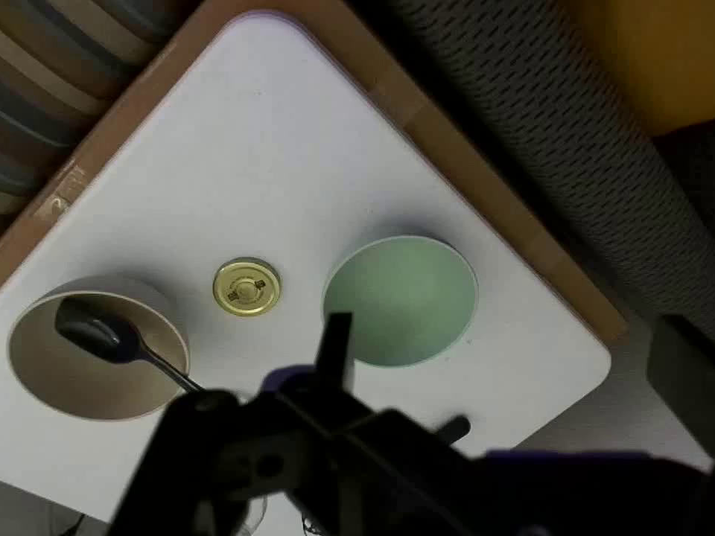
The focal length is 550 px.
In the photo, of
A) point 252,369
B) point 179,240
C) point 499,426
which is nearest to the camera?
point 179,240

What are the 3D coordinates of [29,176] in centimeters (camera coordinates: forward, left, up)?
(56.4, 31.8, 9.0)

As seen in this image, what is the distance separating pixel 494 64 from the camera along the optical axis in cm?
49.2

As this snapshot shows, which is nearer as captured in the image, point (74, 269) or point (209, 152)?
point (209, 152)

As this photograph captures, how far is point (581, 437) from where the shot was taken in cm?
77.6

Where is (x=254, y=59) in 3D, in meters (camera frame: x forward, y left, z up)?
(0.460, 0.084, 0.172)

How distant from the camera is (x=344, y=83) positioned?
475 millimetres

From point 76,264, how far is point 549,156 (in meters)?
0.469

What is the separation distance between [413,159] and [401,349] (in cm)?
19.9

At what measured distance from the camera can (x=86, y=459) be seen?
25.89 inches

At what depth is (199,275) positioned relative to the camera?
0.557m

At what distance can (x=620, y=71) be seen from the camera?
0.541 metres

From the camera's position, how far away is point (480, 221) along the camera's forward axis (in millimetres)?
555

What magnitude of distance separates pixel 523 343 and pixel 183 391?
1.255 feet

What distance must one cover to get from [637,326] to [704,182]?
0.666 feet

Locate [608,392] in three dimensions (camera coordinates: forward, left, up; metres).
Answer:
(0.745, -0.356, -0.177)

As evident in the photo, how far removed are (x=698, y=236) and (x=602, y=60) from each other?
9.50 inches

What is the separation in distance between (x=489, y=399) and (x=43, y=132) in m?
0.567

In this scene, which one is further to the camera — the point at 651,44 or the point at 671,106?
the point at 671,106

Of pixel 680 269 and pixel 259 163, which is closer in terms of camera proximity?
pixel 259 163

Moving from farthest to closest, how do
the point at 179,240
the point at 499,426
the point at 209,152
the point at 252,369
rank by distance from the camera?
the point at 499,426 → the point at 252,369 → the point at 179,240 → the point at 209,152

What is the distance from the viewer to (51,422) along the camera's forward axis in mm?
624

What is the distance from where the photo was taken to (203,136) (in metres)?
0.490
